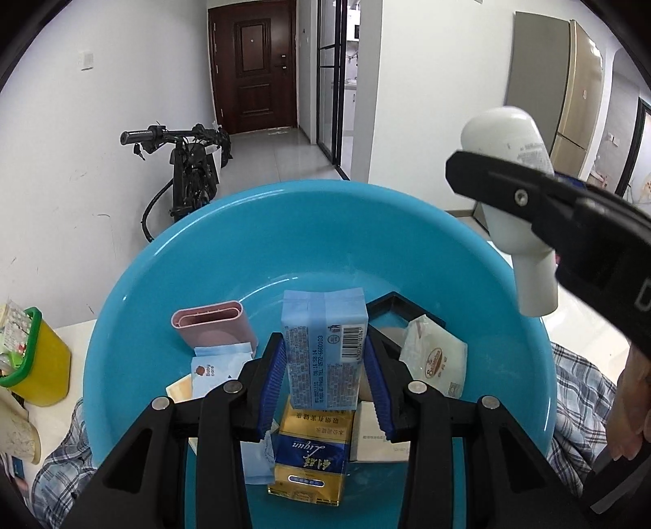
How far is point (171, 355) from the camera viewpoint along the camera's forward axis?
17.4 centimetres

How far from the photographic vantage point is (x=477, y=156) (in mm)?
72

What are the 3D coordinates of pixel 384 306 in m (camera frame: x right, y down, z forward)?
(0.060, 0.031, 0.245)

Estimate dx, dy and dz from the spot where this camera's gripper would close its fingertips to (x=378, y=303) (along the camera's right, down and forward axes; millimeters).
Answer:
(52, -6, 110)

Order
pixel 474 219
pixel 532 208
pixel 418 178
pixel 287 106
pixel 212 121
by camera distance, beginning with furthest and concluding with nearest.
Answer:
pixel 287 106
pixel 212 121
pixel 474 219
pixel 418 178
pixel 532 208

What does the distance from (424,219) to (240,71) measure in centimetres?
374.0

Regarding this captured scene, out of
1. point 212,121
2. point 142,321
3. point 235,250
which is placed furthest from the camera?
point 212,121

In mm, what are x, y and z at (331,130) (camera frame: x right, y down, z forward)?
(64, -1370, 2102)

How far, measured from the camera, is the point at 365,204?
0.241m

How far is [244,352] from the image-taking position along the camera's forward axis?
14.6 centimetres

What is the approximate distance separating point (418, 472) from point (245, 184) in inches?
89.82

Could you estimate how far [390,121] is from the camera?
1.114 metres

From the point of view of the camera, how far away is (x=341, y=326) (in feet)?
0.365

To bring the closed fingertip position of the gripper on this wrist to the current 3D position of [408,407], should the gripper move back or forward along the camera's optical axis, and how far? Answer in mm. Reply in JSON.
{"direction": "back", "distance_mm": 60}

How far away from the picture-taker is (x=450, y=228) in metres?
0.209

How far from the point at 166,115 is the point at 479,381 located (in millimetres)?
2036

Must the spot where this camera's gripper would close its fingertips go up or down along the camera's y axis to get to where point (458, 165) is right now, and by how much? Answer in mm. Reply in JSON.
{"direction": "up", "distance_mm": 77}

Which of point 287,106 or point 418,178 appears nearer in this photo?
point 418,178

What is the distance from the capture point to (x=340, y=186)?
24.6 cm

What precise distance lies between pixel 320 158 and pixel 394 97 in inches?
59.70

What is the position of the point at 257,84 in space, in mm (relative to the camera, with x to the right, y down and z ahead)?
(-942, -2667, 2652)

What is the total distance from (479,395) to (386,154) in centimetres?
136.9

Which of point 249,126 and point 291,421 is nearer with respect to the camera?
point 291,421

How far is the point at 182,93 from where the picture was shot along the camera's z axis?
1.471 meters

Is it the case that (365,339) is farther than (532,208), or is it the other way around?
(365,339)

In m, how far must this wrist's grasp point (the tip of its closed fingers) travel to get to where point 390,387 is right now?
0.057

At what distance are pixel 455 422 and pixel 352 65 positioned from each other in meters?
2.334
